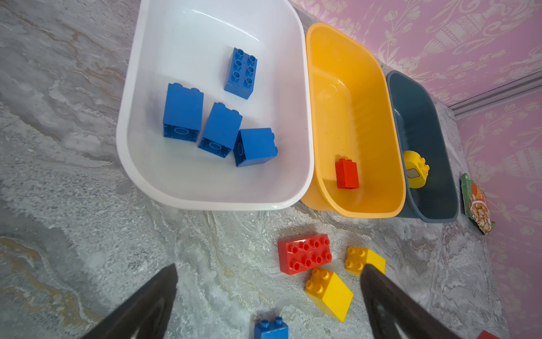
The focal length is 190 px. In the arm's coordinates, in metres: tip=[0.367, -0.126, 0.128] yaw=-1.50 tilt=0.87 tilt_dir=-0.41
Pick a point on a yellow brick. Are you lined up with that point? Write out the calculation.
Yellow brick: at (326, 288)
Where the gripper would land if lowered vertically: (211, 250)
Gap right in the image ~ 0.119 m
Gap up in the image ~ -0.041 m
Image right, in the arm's axes = (cos(yaw), sin(yaw)) = (cos(-1.50), sin(-1.50)) = (0.071, -0.997)
Image up, in the arm's axes = (-sin(yaw), cos(yaw)) = (0.997, 0.071)
Move = gap right * image right + gap up * image up = 0.119 * (0.071, -0.997) + (-0.041) * (0.997, 0.071) = (-0.032, -0.122) m
Goal = tip + move = (0.367, -0.126) + (-0.032, -0.122) = (0.335, -0.248) m
Length of the move = sqrt((-0.032)**2 + (-0.122)**2) = 0.126 m
Lined up (within 0.02 m)? 0.126 >= 0.02, so no
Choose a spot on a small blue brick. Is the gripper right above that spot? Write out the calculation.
Small blue brick: at (223, 125)
Where the gripper would land if lowered vertically: (211, 250)
Gap right in the image ~ -0.006 m (measured parallel to the ground, though from here the point appears right of the landing spot)
Gap up in the image ~ 0.114 m
Image right, in the arm's axes = (cos(yaw), sin(yaw)) = (cos(-1.50), sin(-1.50)) = (0.071, -0.997)
Image up, in the arm's axes = (-sin(yaw), cos(yaw)) = (0.997, 0.071)
Move = gap right * image right + gap up * image up = -0.006 * (0.071, -0.997) + 0.114 * (0.997, 0.071) = (0.113, 0.014) m
Goal = tip + move = (0.367, -0.126) + (0.113, 0.014) = (0.480, -0.112) m
Length of the move = sqrt(0.113**2 + 0.014**2) = 0.114 m
Lined up (within 0.02 m)? 0.114 >= 0.02, so no
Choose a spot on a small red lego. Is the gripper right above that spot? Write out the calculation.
Small red lego: at (303, 252)
Where the gripper would land if lowered vertically: (211, 250)
Gap right in the image ~ 0.101 m
Gap up in the image ~ -0.005 m
Image right, in the arm's axes = (cos(yaw), sin(yaw)) = (cos(-1.50), sin(-1.50)) = (0.071, -0.997)
Image up, in the arm's axes = (-sin(yaw), cos(yaw)) = (0.997, 0.071)
Move = gap right * image right + gap up * image up = 0.101 * (0.071, -0.997) + (-0.005) * (0.997, 0.071) = (0.002, -0.101) m
Goal = tip + move = (0.367, -0.126) + (0.002, -0.101) = (0.369, -0.227) m
Length of the move = sqrt(0.002**2 + (-0.101)**2) = 0.101 m
Lined up (within 0.02 m)? 0.101 >= 0.02, so no
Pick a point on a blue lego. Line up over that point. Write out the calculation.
Blue lego: at (241, 74)
Where the gripper would land if lowered vertically: (211, 250)
Gap right in the image ~ 0.016 m
Gap up in the image ~ 0.187 m
Image right, in the arm's axes = (cos(yaw), sin(yaw)) = (cos(-1.50), sin(-1.50)) = (0.071, -0.997)
Image up, in the arm's axes = (-sin(yaw), cos(yaw)) = (0.997, 0.071)
Move = gap right * image right + gap up * image up = 0.016 * (0.071, -0.997) + 0.187 * (0.997, 0.071) = (0.188, -0.003) m
Goal = tip + move = (0.367, -0.126) + (0.188, -0.003) = (0.555, -0.129) m
Length of the move = sqrt(0.188**2 + (-0.003)**2) = 0.188 m
Lined up already (within 0.02 m)? 0.188 >= 0.02, so no
